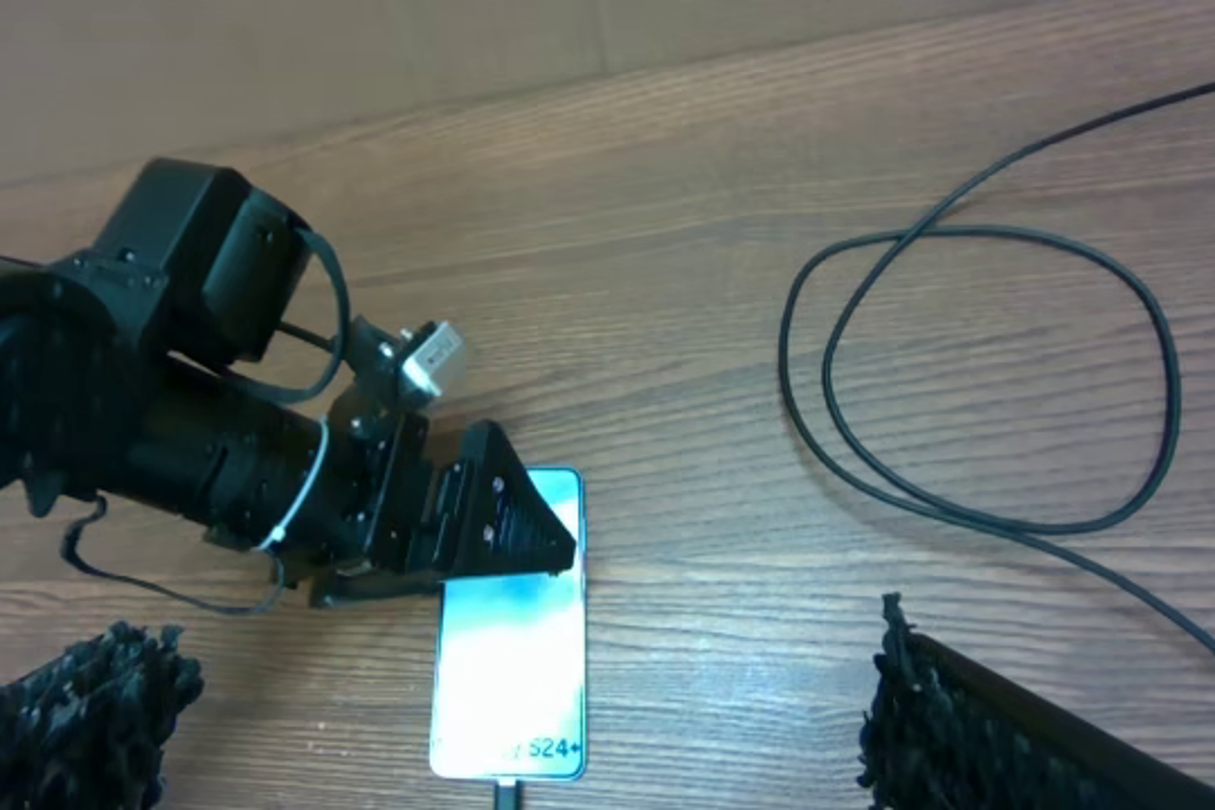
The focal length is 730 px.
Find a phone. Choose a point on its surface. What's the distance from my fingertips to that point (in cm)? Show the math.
Where the fingertips would meet: pixel (530, 670), depth ≈ 9.5 cm
Phone: pixel (509, 682), depth ≈ 37.4 cm
Forward = object depth - fingertip depth = 37.4 - 9.5 = 27.9 cm
Right of the fingertips ≈ -1.1 cm
Down from the fingertips ≈ 10.9 cm
Total distance = √(forward² + right² + down²) = √(27.9² + (-1.1)² + 10.9²) = 30.0 cm
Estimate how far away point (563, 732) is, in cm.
35.6
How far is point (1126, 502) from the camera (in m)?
0.348
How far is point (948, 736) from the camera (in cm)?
8.0
